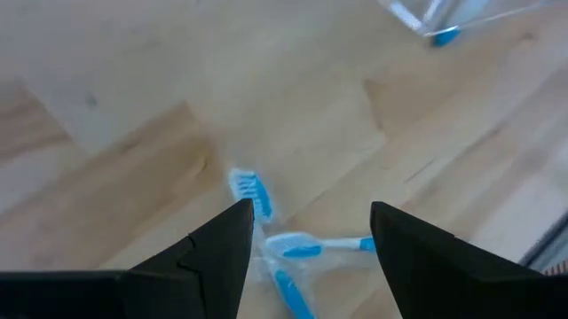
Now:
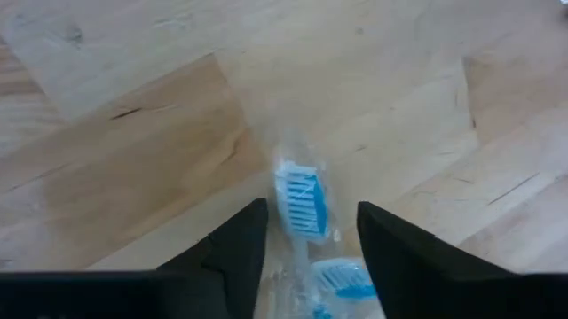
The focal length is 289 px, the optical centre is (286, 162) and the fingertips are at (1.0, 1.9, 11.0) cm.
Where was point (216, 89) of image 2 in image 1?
[189, 125]
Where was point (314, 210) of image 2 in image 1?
[258, 199]
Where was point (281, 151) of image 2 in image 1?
[236, 162]
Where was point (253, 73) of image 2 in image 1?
[213, 110]
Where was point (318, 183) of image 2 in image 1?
[259, 181]
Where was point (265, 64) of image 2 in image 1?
[222, 102]
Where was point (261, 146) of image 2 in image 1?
[222, 160]
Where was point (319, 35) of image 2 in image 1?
[257, 78]
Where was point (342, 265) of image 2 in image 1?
[290, 236]
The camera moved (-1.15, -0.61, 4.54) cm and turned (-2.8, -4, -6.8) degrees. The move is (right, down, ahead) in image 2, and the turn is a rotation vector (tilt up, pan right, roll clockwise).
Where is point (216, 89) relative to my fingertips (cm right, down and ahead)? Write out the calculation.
Same point in image 1: (189, 125)
Lens distortion: small, but there's too little parallax to triangulate reliably
Depth by eye: about 9.5 cm
Right of the camera = (x - centre x) * depth / focal length = (216 - 286) * 9.5 / 289 = -2.3 cm
Down from the camera = (y - centre y) * depth / focal length = (89 - 162) * 9.5 / 289 = -2.4 cm
Offset = (right, down, depth) - fingertips = (-2.3, -2.4, 9.5) - (1.0, 1.9, 11.0) = (-3.3, -4.3, -1.5) cm
Would the fingertips close on that exact spot? no
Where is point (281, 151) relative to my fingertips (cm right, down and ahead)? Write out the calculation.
Same point in image 1: (236, 162)
Lens distortion: small, but there's too little parallax to triangulate reliably
Depth by eye: about 10.8 cm
Right of the camera = (x - centre x) * depth / focal length = (281 - 286) * 10.8 / 289 = -0.2 cm
Down from the camera = (y - centre y) * depth / focal length = (151 - 162) * 10.8 / 289 = -0.4 cm
Offset = (right, down, depth) - fingertips = (-0.2, -0.4, 10.8) - (1.0, 1.9, 11.0) = (-1.2, -2.3, -0.2) cm
Would the fingertips close on that exact spot? no
